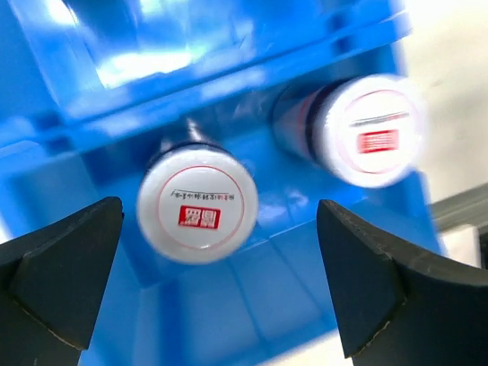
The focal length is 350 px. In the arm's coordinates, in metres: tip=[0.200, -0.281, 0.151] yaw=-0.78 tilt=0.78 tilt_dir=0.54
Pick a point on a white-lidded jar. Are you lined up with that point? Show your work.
White-lidded jar: pixel (361, 127)
Where the gripper would land if lowered straight down: (204, 190)
Offset right in the image ≈ 0.088 m
Offset up in the image ≈ 0.032 m
Image right, in the arm's axes = (cos(yaw), sin(yaw)) = (cos(-0.78), sin(-0.78)) = (0.711, -0.703)
Image up, in the arm's axes = (-sin(yaw), cos(yaw)) = (0.703, 0.711)
Move = offset right × image right + offset up × image up = 0.088 × (0.711, -0.703) + 0.032 × (0.703, 0.711) = (0.085, -0.039) m
Goal = tip + move = (0.200, -0.281) + (0.085, -0.039) = (0.285, -0.320) m
Distance to move = √(0.085² + (-0.039)²) = 0.094 m
Lined up (within 0.02 m)? 0.094 ≥ 0.02, so no
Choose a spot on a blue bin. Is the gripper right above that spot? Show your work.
Blue bin: pixel (70, 82)
Where the gripper would land if lowered straight down: (204, 190)
Offset right in the image ≈ -0.080 m
Offset up in the image ≈ 0.063 m
Image right, in the arm's axes = (cos(yaw), sin(yaw)) = (cos(-0.78), sin(-0.78)) = (0.711, -0.703)
Image up, in the arm's axes = (-sin(yaw), cos(yaw)) = (0.703, 0.711)
Move = offset right × image right + offset up × image up = -0.080 × (0.711, -0.703) + 0.063 × (0.703, 0.711) = (-0.013, 0.101) m
Goal = tip + move = (0.200, -0.281) + (-0.013, 0.101) = (0.187, -0.180) m
Distance to move = √((-0.013)² + 0.101²) = 0.102 m
Lined up (within 0.02 m)? 0.102 ≥ 0.02, so no
